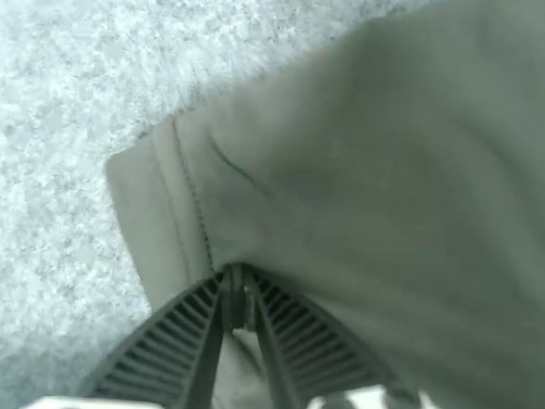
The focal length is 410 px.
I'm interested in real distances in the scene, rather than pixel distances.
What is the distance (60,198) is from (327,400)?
0.12 m

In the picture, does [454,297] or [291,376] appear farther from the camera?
[454,297]

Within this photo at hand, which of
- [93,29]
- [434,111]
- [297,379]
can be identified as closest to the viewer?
[297,379]

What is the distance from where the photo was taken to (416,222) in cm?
13.1

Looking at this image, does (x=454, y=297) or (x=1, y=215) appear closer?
(x=454, y=297)

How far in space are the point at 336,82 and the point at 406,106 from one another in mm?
23

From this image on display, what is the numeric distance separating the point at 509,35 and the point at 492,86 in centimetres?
1.6

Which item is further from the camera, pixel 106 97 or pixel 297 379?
pixel 106 97

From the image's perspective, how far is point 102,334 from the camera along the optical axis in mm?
154

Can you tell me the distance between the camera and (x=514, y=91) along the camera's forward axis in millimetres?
125

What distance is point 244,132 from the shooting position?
137 mm

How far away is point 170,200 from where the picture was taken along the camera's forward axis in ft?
0.46

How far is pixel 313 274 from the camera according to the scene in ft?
0.44

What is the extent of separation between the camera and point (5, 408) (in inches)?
6.30

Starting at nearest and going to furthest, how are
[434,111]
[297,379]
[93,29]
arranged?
[297,379] → [434,111] → [93,29]

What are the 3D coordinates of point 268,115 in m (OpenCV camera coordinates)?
(-0.001, -0.029, 0.136)

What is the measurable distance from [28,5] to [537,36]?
0.17 m

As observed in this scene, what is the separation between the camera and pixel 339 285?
0.440ft

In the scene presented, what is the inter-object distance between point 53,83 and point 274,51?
3.26 inches

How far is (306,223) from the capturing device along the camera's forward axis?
136mm

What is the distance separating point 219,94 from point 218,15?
0.089 feet

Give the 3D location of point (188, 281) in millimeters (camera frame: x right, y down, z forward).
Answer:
(-29, 26, 141)

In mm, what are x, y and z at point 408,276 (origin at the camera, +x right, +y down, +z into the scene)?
(43, 23, 132)
